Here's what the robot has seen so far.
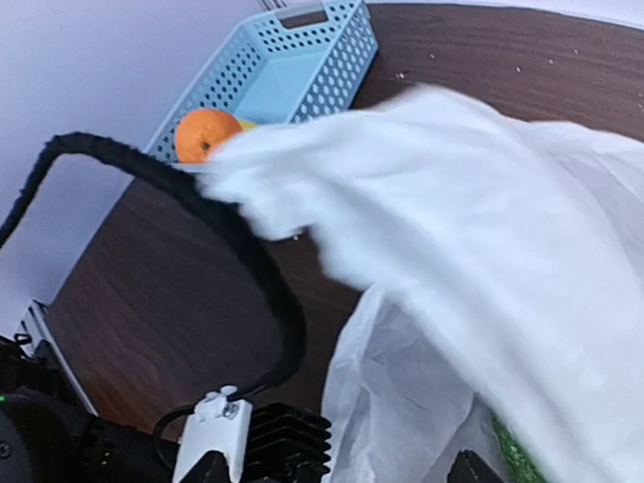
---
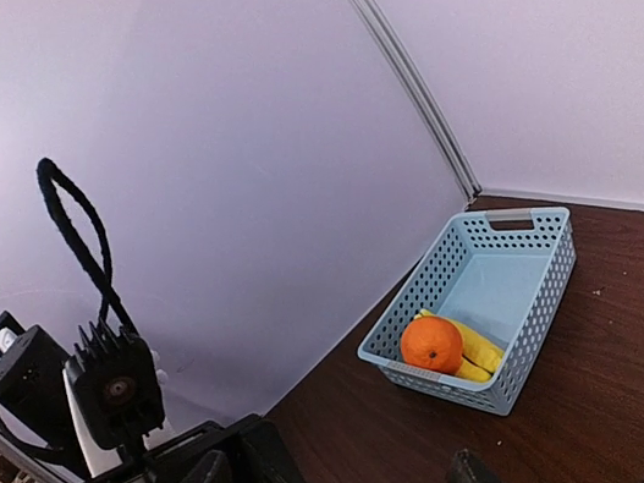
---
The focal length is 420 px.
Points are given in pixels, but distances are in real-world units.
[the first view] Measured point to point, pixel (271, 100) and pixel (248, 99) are 1.9 in apart.
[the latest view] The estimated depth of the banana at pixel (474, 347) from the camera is 18.2 in.
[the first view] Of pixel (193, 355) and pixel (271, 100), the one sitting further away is pixel (271, 100).
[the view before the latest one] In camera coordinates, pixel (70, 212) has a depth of 23.9 in.
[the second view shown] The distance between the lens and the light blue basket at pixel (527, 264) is 22.7 in.
